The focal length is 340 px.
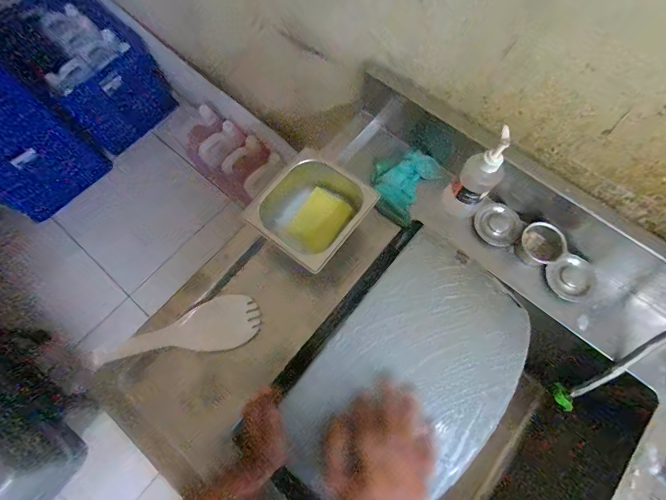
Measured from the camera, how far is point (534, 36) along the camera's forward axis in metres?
0.475

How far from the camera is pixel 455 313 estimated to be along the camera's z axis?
1.444ft

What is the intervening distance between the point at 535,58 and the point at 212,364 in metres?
0.684

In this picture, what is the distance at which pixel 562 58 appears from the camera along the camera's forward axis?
47.1 centimetres

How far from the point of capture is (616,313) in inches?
25.50

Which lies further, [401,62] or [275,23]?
[401,62]

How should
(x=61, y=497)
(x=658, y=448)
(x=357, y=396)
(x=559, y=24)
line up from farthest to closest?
(x=61, y=497), (x=658, y=448), (x=559, y=24), (x=357, y=396)

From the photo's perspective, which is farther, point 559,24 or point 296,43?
point 296,43

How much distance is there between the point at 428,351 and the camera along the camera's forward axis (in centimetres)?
41.2

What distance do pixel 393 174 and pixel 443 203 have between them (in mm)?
112

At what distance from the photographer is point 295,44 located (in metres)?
0.596

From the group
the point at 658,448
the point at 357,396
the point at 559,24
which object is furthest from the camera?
the point at 658,448

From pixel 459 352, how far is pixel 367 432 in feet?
0.468

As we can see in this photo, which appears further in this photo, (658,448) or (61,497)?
(61,497)

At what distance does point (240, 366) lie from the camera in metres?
0.577

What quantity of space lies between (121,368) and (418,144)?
0.655 metres

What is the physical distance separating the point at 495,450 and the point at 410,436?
55.0 cm

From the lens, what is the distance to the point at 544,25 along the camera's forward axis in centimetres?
46.3

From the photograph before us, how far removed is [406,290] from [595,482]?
1.566ft

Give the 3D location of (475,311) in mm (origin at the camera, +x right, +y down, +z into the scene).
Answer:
(186, 80, 448)

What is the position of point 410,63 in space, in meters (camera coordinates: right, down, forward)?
(0.139, -0.335, 0.617)

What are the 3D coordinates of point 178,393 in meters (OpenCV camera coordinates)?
(-0.250, 0.233, 0.557)

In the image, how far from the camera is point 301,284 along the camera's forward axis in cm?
61.2
